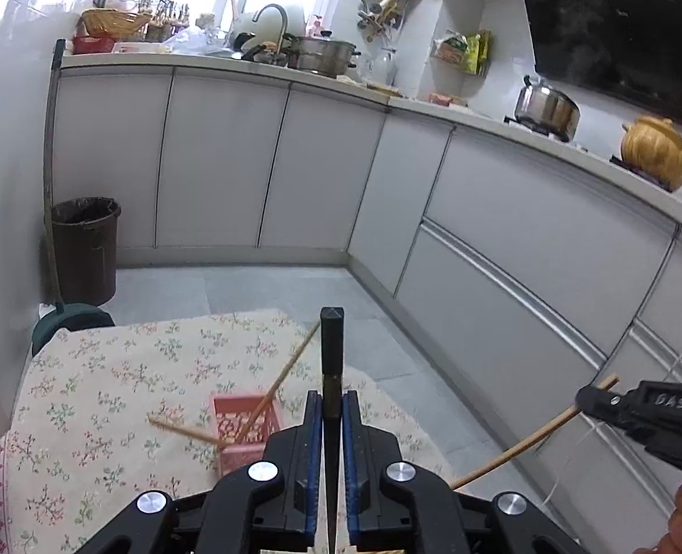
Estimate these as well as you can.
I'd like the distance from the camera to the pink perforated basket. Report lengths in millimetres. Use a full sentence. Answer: From the look of it, the pink perforated basket is 372 millimetres from the camera.
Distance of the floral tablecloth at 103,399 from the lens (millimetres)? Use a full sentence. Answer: From the look of it, the floral tablecloth at 103,399 is 403 millimetres from the camera.
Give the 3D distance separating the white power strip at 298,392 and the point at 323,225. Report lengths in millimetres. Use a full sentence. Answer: I can't find the white power strip in this picture.
